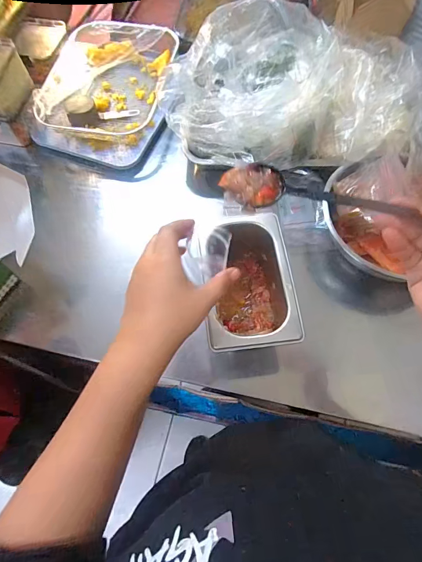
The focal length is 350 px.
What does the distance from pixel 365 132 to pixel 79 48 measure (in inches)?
21.63

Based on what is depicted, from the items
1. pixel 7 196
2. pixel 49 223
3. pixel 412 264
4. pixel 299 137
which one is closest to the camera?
pixel 412 264

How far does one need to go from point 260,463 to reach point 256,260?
0.274 metres

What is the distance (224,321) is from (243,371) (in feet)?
0.432

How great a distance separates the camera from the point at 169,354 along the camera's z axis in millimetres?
295

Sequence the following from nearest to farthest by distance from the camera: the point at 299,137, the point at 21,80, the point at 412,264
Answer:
1. the point at 412,264
2. the point at 299,137
3. the point at 21,80

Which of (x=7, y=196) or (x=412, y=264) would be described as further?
(x=7, y=196)

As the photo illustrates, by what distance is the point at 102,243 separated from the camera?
2.323ft

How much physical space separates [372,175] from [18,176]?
489 mm

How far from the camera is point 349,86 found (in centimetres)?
53.4

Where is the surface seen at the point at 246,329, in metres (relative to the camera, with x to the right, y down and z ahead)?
(0.047, 0.065, 0.475)

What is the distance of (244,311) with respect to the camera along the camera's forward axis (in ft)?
1.627

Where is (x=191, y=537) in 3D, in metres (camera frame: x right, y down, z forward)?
(-0.012, 0.159, 0.218)

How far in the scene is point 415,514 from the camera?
0.265 meters

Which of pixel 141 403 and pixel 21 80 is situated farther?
pixel 21 80

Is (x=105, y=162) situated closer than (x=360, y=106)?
No

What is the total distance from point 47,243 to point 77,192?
11.1 cm

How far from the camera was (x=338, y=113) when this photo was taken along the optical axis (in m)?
0.533

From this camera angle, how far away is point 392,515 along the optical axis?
10.52 inches

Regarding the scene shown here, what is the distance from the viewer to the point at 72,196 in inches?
26.50

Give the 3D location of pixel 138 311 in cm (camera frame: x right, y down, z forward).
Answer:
(-6.0, 2.5, 29.0)

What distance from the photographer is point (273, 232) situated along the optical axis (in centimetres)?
45.7

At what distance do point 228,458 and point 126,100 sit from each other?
63.3 centimetres
